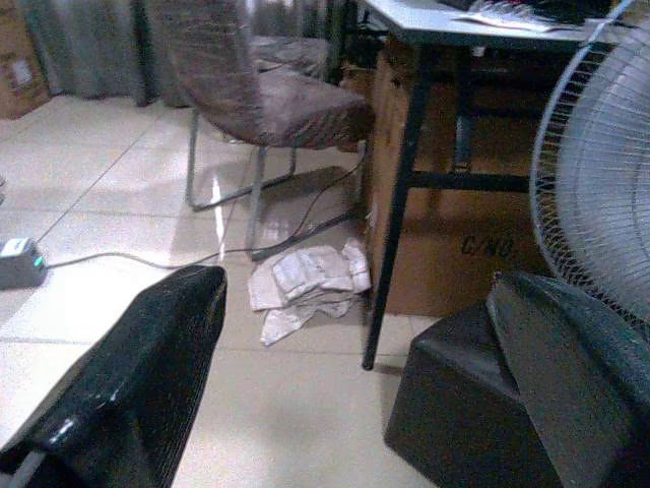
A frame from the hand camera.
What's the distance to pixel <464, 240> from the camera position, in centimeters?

Roughly 96.1 centimeters.

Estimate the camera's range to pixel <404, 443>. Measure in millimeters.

The camera is 799 millimeters from pixel <404, 443>.

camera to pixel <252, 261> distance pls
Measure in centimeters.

Looks like 127.4 centimeters.

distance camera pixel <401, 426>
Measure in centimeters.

I'd estimate 78.0 centimeters.

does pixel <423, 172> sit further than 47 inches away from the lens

No

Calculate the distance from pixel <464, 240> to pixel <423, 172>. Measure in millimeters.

They're about 302 millimeters apart.

